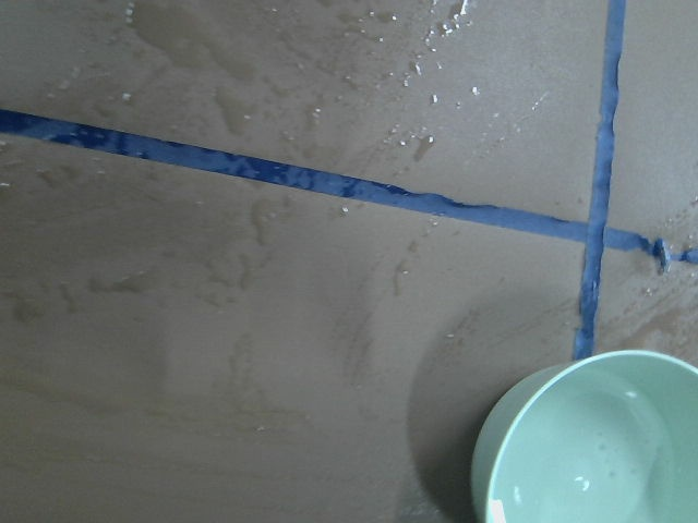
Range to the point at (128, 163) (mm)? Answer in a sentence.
The camera is 221 mm from the point at (128, 163).

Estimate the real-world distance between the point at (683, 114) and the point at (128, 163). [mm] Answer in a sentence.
I get 277 mm.

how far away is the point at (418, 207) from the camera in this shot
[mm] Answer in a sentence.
I'd estimate 239 mm.

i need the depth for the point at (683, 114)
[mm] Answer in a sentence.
I'd say 265 mm.

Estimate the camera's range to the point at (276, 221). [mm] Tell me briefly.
Depth: 229 mm.

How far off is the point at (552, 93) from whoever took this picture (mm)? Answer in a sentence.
It's about 254 mm away.

